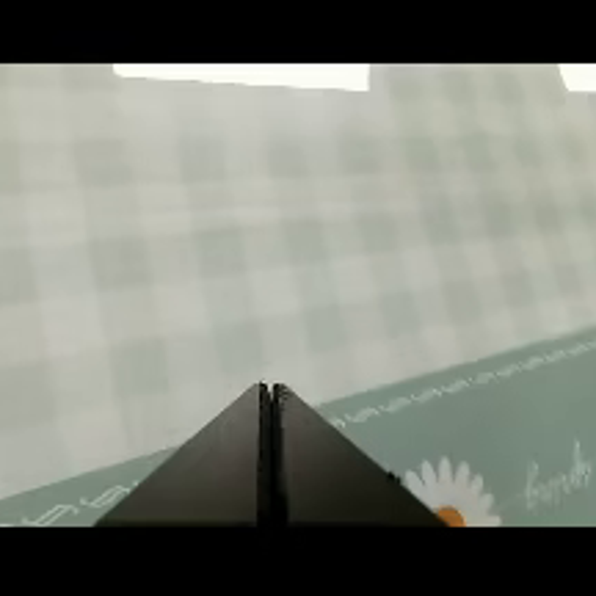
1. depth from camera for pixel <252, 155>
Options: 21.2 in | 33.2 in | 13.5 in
21.2 in
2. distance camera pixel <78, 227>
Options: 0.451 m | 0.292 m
0.451 m
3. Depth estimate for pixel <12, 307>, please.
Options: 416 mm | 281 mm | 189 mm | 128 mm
416 mm
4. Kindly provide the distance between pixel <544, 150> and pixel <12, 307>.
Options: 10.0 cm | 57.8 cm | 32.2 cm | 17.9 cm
57.8 cm
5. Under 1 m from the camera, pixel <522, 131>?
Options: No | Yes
Yes
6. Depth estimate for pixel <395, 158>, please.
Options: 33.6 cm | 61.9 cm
61.9 cm
